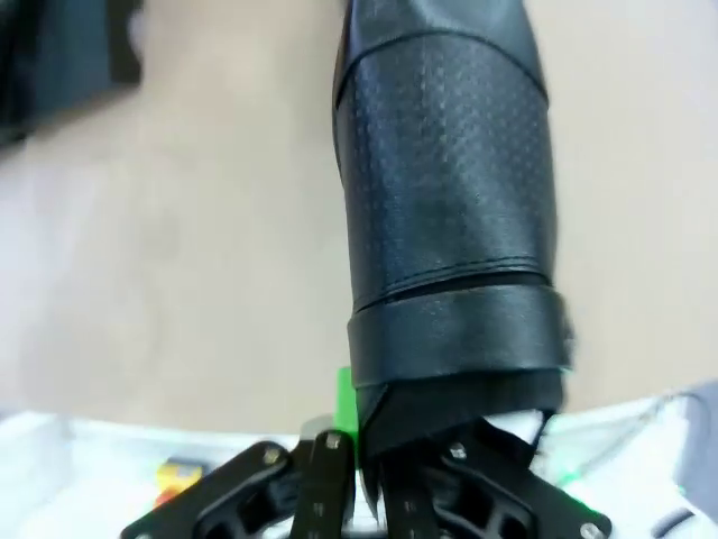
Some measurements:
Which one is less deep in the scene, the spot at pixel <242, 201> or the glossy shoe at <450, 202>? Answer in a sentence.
Between the glossy shoe at <450, 202> and the spot at pixel <242, 201>, the nearer to the camera turns out to be the glossy shoe at <450, 202>.

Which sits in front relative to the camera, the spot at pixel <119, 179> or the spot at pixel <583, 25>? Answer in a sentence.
Between the spot at pixel <119, 179> and the spot at pixel <583, 25>, the lens is nearest to the spot at pixel <583, 25>.

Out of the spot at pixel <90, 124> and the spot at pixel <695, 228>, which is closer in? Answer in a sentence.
From the camera's viewpoint, the closer of the spot at pixel <90, 124> and the spot at pixel <695, 228> is the spot at pixel <695, 228>.

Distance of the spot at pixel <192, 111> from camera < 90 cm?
yes

